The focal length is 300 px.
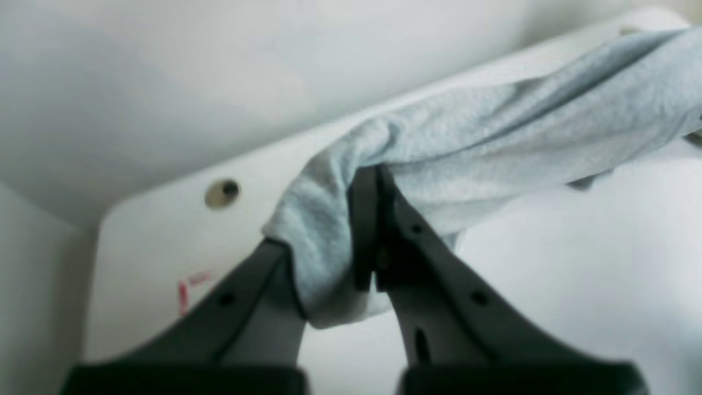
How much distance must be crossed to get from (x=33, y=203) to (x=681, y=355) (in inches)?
39.50

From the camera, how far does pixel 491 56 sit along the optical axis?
0.600m

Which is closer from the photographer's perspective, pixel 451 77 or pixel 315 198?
pixel 315 198

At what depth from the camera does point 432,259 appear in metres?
0.077

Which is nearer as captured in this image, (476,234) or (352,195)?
(352,195)

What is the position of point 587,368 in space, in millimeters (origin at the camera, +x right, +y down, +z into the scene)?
(32, 23, 40)

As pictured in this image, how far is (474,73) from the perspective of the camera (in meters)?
0.605

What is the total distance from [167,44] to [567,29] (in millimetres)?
737

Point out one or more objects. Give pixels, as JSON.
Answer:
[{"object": "T-shirt", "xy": [494, 148]}]

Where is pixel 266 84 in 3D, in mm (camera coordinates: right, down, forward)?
(-155, -199, 512)

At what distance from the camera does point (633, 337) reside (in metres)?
0.332

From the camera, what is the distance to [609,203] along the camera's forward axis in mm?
419

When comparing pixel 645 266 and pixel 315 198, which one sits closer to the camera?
pixel 315 198

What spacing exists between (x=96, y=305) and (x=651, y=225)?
826mm

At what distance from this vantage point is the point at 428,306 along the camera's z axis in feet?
0.245

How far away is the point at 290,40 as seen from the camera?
1.544ft

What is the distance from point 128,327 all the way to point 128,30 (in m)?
0.423

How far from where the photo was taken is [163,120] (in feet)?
1.660
